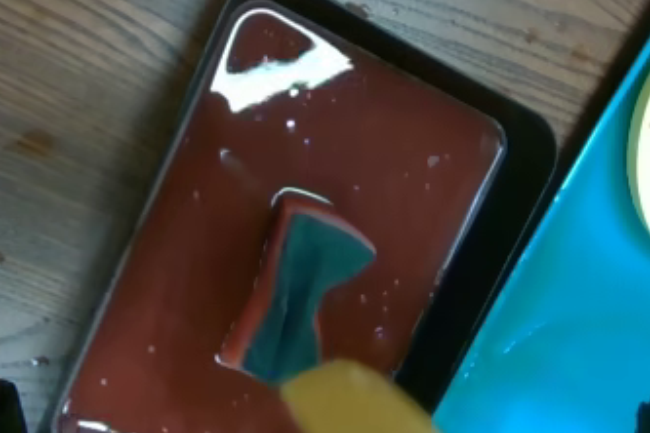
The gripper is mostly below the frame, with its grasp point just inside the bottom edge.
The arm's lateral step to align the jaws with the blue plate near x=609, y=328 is 18 centimeters right.
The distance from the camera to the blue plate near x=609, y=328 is 41 centimeters.
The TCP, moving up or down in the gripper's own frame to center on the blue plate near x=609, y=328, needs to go 19 centimeters down.
